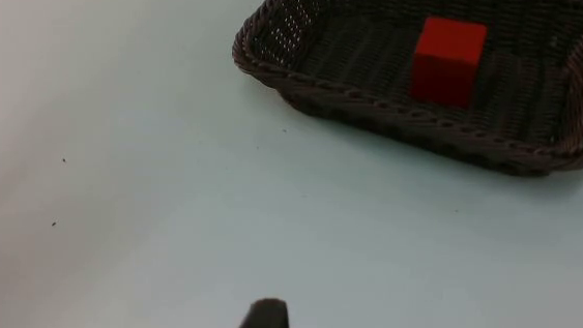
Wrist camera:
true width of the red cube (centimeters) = 4.9
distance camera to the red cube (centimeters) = 48.8
